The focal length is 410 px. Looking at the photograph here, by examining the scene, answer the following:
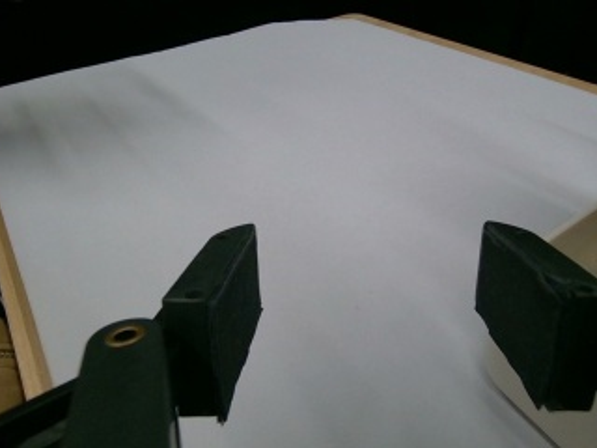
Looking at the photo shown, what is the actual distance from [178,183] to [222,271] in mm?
257

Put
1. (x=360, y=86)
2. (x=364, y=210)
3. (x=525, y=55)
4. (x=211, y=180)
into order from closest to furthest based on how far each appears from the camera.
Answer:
1. (x=364, y=210)
2. (x=211, y=180)
3. (x=360, y=86)
4. (x=525, y=55)

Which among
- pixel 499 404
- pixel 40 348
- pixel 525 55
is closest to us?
pixel 499 404

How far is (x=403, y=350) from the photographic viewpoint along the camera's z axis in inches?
7.80

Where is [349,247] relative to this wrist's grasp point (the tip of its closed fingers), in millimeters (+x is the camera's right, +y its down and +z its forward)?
(14, 8, 143)

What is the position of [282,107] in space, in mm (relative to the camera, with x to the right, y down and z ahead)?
(-15, -117, 409)

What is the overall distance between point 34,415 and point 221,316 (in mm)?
29

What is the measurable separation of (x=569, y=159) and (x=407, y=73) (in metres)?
0.211

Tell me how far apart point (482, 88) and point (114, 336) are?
443mm

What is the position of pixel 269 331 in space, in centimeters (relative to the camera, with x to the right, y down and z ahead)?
(-1.4, 5.6, 21.3)

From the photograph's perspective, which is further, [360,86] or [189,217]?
[360,86]

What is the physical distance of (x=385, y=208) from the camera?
0.280m

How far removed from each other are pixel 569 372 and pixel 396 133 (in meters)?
0.310

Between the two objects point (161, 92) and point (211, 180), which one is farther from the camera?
point (161, 92)

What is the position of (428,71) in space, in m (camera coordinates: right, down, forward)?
(0.150, -0.176, 0.455)

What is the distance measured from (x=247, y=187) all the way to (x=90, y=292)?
124mm

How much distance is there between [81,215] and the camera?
0.300 m

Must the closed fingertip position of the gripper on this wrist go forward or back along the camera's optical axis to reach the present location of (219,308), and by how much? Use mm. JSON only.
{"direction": "back", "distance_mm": 39}

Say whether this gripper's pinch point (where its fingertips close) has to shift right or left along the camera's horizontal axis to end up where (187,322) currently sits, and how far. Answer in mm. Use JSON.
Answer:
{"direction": "left", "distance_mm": 38}

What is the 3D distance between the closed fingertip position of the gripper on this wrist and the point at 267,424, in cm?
10.9

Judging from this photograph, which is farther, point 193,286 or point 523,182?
point 523,182

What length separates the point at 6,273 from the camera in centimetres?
26.9

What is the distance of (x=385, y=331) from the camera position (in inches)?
8.16

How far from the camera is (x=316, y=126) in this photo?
37.4 cm

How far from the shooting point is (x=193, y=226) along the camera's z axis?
28.1cm

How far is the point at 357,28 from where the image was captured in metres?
0.580

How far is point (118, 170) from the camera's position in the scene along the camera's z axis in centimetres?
34.1
